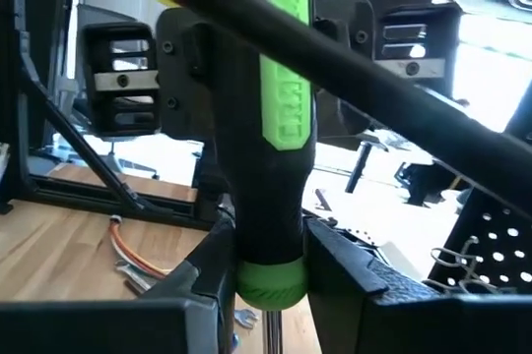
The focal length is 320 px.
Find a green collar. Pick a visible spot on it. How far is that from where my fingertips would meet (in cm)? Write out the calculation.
Where the fingertips would meet: at (271, 233), depth ~ 10.9 cm
Green collar: at (270, 280), depth ~ 8.9 cm
Ahead = object depth - fingertip depth = 8.9 - 10.9 = -2.0 cm
Right of the fingertips ~ -0.2 cm
Down from the fingertips ~ 1.0 cm
Total distance = sqrt(ahead**2 + right**2 + down**2) = sqrt((-2.0)**2 + (-0.2)**2 + 1.0**2) = 2.2 cm
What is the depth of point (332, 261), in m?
0.074
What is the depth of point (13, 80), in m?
0.498
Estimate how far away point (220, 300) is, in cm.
6.3
